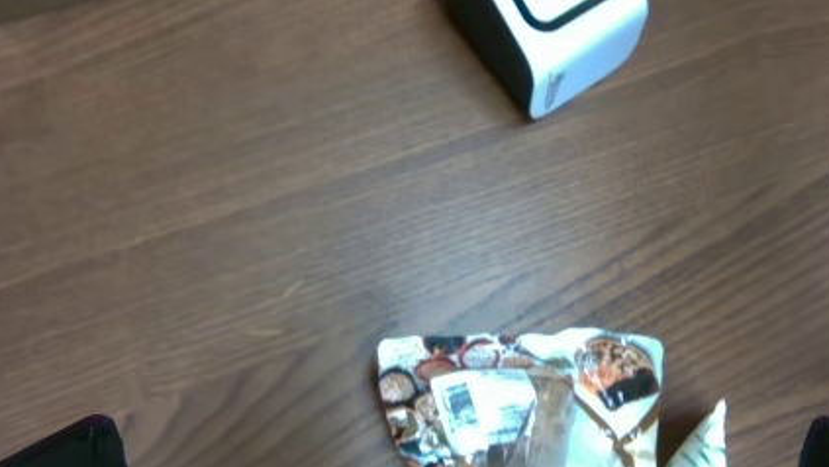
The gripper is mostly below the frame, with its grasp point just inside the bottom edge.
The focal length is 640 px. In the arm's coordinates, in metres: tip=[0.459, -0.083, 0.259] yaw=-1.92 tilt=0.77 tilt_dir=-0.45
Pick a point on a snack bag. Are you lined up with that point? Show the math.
Snack bag: at (520, 413)
Spot straight below the gripper: (399, 438)
Offset right in the image ~ 0.058 m
Offset up in the image ~ 0.013 m
Image right, in the arm's axes = (cos(yaw), sin(yaw)) = (cos(-1.92), sin(-1.92)) = (-0.342, -0.940)
Image up, in the arm's axes = (-sin(yaw), cos(yaw)) = (0.940, -0.342)
Move = offset right * image right + offset up * image up = 0.058 * (-0.342, -0.940) + 0.013 * (0.940, -0.342) = (-0.008, -0.059) m
New position = tip + move = (0.459, -0.083) + (-0.008, -0.059) = (0.451, -0.142) m
Distance to move = sqrt((-0.008)**2 + (-0.059)**2) = 0.060 m
Lined up (within 0.02 m)? 0.060 >= 0.02, so no
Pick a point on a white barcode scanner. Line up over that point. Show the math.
White barcode scanner: at (547, 0)
Spot straight below the gripper: (399, 438)
Offset right in the image ~ 0.073 m
Offset up in the image ~ 0.230 m
Image right, in the arm's axes = (cos(yaw), sin(yaw)) = (cos(-1.92), sin(-1.92)) = (-0.342, -0.940)
Image up, in the arm's axes = (-sin(yaw), cos(yaw)) = (0.940, -0.342)
Move = offset right * image right + offset up * image up = 0.073 * (-0.342, -0.940) + 0.230 * (0.940, -0.342) = (0.191, -0.147) m
New position = tip + move = (0.459, -0.083) + (0.191, -0.147) = (0.650, -0.230) m
Distance to move = sqrt(0.191**2 + (-0.147)**2) = 0.241 m
Lined up to begin with (within 0.02 m)? 0.241 >= 0.02, so no
